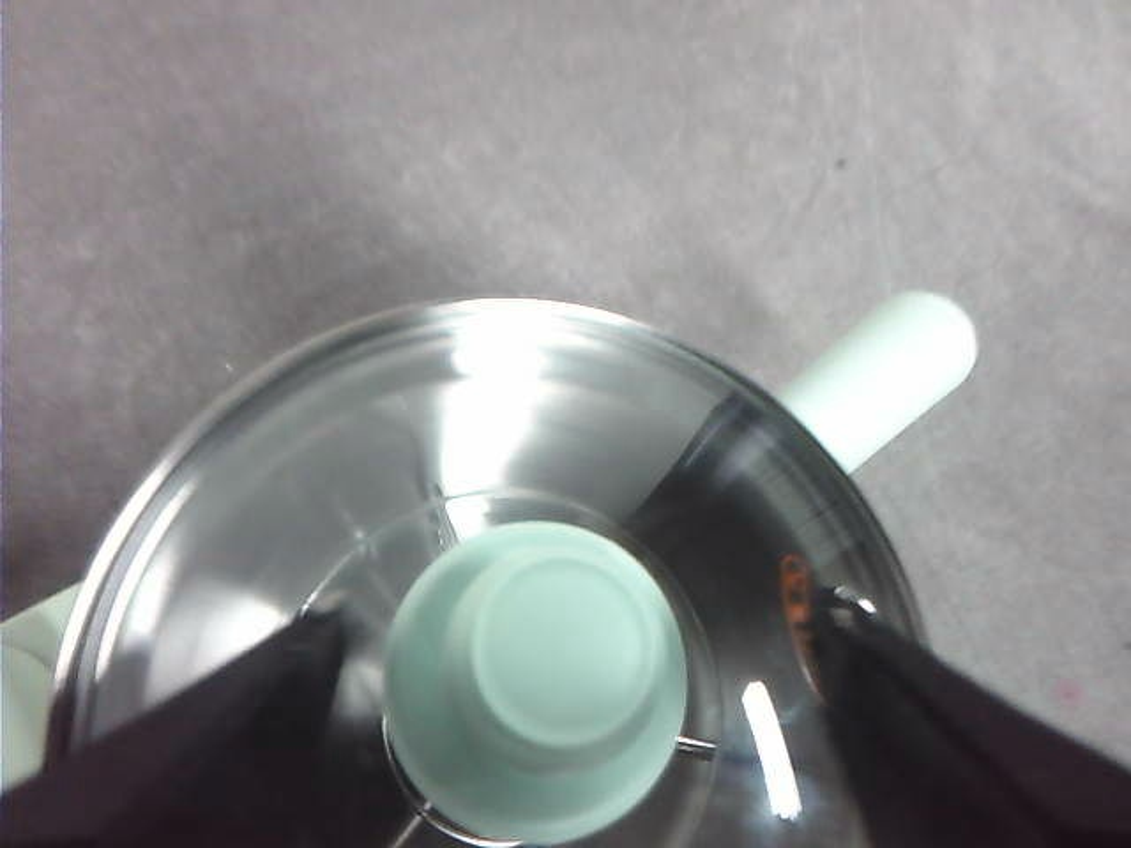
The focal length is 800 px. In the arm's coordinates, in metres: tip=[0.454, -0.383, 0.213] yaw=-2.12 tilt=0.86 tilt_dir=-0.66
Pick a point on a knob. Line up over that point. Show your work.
Knob: at (534, 675)
Where the gripper would land: (585, 617)
Error right in the picture ≈ -0.008 m
Error up in the picture ≈ -0.011 m
Picture right, in the arm's axes = (cos(yaw), sin(yaw)) = (cos(-2.12), sin(-2.12)) = (-0.522, -0.853)
Picture up, in the arm's axes = (-sin(yaw), cos(yaw)) = (0.853, -0.522)
Move = error right * picture right + error up * picture up = -0.008 * (-0.522, -0.853) + (-0.011) * (0.853, -0.522) = (-0.005, 0.013) m
Target = tip + move = (0.454, -0.383) + (-0.005, 0.013) = (0.449, -0.370) m
Distance to move = sqrt((-0.005)^2 + 0.013^2) = 0.014 m
Lined up to begin with (within 0.02 m)? 0.014 < 0.02, so yes
